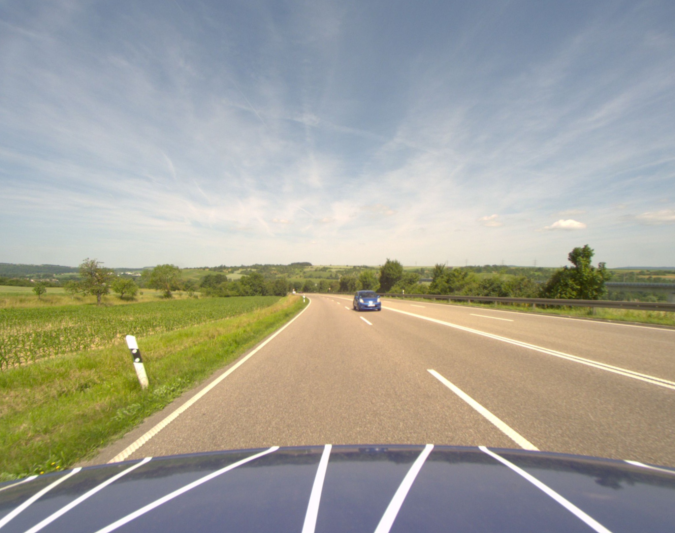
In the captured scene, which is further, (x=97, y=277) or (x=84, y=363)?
(x=97, y=277)

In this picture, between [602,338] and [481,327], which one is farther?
[481,327]

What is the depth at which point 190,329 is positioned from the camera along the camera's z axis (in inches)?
616

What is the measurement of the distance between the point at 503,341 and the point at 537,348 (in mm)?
1087

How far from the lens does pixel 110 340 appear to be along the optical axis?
12998 mm

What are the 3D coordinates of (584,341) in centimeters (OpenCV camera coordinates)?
(729, 224, 891)

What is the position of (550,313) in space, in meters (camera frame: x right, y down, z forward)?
(12.13, 2.69, 17.28)

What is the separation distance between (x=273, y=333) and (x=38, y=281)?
56227 mm

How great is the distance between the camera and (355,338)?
1032 cm

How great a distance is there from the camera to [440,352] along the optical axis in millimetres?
7679

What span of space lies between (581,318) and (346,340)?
12066 millimetres

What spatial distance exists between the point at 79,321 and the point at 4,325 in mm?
3559

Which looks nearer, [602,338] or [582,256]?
[602,338]

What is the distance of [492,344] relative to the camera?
851cm

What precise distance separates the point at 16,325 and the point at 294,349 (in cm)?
1961

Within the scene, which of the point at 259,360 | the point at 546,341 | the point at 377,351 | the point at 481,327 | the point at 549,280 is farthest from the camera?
the point at 549,280

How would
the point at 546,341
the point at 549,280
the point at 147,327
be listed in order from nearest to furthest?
1. the point at 546,341
2. the point at 147,327
3. the point at 549,280

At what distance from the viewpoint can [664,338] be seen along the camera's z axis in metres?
9.27

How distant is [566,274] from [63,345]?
86.7ft

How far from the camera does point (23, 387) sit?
5.59m

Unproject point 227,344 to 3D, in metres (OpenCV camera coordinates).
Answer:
(-3.41, 2.40, 8.99)

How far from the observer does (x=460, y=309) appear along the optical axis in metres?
22.5

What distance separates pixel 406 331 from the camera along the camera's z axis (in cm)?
1149
